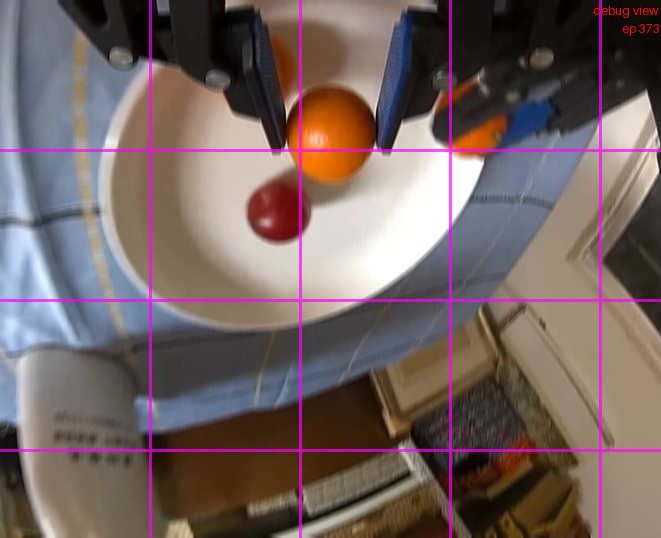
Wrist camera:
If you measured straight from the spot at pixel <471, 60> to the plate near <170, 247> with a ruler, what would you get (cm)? 19.3
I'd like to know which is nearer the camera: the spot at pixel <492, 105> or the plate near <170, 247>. spot at pixel <492, 105>
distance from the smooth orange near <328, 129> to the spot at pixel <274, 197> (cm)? 8.1
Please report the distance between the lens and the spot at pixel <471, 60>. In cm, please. 6.0
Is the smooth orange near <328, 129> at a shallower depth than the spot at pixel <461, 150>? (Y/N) Y.
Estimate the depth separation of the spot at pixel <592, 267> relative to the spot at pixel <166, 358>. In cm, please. 74.8
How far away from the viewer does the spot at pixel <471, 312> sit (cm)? 63.5
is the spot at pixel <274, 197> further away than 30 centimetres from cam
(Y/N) N.
